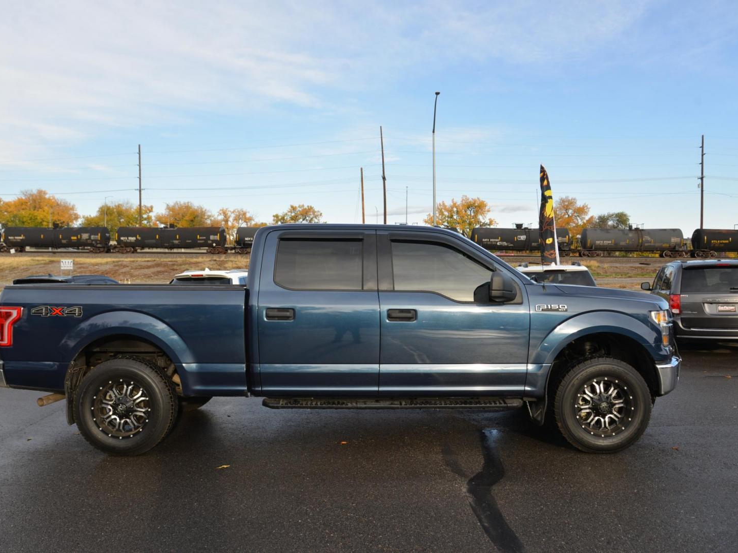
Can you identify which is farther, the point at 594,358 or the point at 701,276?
the point at 701,276

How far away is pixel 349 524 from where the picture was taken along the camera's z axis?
139 inches

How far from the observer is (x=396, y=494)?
3.99 meters

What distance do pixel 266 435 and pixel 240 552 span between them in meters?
2.29

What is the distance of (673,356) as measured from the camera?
5.12m

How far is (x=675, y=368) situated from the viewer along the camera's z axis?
495 cm

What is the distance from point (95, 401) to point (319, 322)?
213 cm

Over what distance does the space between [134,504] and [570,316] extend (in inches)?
150

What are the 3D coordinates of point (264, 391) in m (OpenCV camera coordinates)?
(-0.93, 1.03, 4.79)

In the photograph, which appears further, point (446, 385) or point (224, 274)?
point (224, 274)

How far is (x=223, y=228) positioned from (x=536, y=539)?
157ft

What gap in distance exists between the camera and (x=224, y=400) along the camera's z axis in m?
6.99

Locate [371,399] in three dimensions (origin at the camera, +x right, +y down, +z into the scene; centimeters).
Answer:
(2, 109, 481)

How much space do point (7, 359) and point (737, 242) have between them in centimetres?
5239

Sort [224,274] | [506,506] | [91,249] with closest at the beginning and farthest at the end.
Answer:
[506,506], [224,274], [91,249]

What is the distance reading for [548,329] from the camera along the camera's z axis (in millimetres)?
4773

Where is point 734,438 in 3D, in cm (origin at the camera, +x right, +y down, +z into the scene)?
(351, 156, 524)

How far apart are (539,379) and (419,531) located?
1941 millimetres

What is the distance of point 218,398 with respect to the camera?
23.7 feet

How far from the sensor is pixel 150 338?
4.70 m

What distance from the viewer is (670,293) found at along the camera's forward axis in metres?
9.71

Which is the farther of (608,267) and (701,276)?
(608,267)

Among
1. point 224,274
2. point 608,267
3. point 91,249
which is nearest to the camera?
point 224,274
